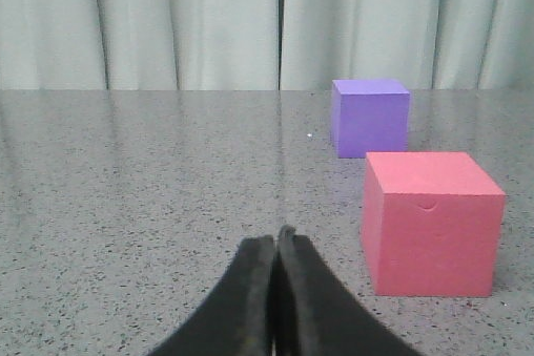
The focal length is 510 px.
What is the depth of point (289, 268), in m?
0.101
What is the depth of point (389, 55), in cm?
70.0
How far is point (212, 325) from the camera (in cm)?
7.9
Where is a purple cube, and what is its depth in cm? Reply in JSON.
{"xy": [370, 108], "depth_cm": 44.9}
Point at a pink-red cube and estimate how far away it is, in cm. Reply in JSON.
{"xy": [433, 206], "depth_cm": 25.2}
